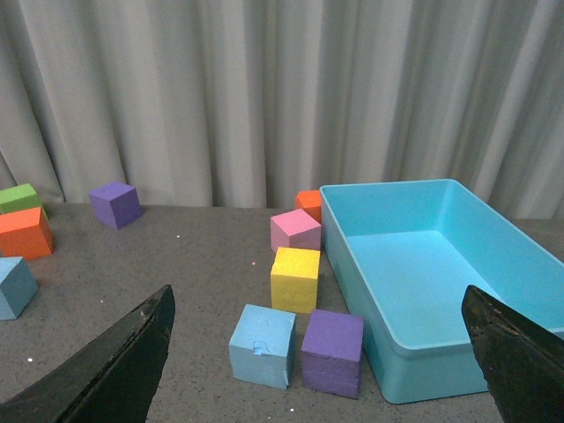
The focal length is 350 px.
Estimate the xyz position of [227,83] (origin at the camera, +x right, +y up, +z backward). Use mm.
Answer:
(-95, 230, -607)

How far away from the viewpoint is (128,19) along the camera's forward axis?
1.811 ft

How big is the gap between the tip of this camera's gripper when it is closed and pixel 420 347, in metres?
0.244

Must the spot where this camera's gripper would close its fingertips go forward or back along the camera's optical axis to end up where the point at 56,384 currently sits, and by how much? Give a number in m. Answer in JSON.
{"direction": "back", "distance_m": 0.037}

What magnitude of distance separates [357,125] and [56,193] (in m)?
0.629

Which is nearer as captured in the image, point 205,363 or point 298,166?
point 205,363

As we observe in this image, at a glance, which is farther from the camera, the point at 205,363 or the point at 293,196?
the point at 293,196

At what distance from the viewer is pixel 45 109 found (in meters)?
0.641

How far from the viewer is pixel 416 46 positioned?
0.590 meters

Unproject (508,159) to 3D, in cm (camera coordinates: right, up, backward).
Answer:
(44.4, 11.2, -68.4)

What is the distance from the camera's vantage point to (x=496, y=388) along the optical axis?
8.6 cm

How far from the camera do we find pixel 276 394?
0.370m

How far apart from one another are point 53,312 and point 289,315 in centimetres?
32.7

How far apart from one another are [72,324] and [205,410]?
222 mm

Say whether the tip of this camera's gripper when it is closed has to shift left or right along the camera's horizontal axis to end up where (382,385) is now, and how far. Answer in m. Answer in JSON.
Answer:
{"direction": "right", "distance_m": 0.095}

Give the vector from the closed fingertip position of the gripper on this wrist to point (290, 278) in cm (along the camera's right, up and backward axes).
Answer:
(0.2, -5.7, -34.1)

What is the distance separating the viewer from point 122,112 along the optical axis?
649 millimetres

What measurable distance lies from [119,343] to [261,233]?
1.836ft

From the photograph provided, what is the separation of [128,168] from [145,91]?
0.587ft

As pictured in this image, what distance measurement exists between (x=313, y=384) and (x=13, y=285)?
40.2cm

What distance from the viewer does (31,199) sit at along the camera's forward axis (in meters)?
0.626

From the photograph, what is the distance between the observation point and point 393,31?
555mm

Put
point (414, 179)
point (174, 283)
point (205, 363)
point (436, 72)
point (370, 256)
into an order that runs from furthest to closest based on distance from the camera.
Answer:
1. point (414, 179)
2. point (436, 72)
3. point (370, 256)
4. point (174, 283)
5. point (205, 363)

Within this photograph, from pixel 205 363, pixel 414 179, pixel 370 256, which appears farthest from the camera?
pixel 414 179

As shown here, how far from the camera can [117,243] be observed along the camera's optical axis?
605 millimetres

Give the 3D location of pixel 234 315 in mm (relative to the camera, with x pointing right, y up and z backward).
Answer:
(-63, -132, -466)

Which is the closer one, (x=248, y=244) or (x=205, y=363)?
(x=205, y=363)
